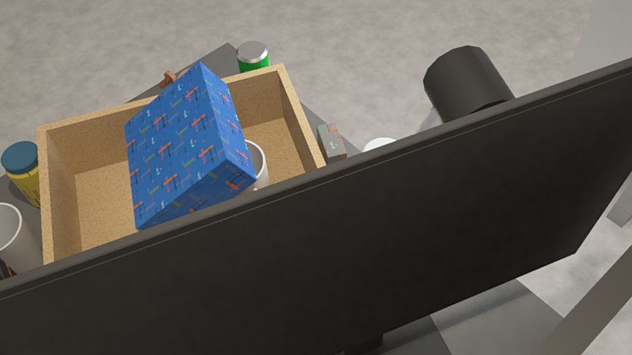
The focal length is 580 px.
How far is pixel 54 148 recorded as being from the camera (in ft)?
2.979

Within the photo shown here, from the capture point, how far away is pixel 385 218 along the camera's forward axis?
0.477 metres

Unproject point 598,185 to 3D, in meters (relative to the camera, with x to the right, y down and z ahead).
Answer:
(0.298, 0.009, 0.607)

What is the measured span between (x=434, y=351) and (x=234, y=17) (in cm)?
213.7

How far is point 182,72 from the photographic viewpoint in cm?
97.2

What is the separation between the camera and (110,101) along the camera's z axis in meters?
2.341

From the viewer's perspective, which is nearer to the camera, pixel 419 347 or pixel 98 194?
pixel 419 347

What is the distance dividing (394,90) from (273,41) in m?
0.589

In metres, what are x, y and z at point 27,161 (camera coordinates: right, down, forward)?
(-0.437, -0.024, 0.871)

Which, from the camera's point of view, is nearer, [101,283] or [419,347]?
[101,283]

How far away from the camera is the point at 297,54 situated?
8.044 feet

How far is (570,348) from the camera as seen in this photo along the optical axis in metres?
0.344

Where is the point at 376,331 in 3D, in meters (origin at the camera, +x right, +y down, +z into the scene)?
(0.073, 0.185, 0.692)

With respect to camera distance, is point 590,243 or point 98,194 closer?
point 98,194

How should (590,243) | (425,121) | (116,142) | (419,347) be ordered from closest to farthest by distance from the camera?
(425,121)
(419,347)
(116,142)
(590,243)

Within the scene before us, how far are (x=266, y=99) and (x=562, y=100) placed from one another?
24.28 inches

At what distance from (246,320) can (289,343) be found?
4.11 inches

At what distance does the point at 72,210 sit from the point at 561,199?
712 mm

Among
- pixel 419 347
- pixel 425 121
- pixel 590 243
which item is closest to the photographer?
pixel 425 121

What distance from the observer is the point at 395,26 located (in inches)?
99.43

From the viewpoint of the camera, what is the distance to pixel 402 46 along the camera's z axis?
245.0cm

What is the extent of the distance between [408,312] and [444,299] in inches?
1.96

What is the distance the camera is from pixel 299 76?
2375 millimetres
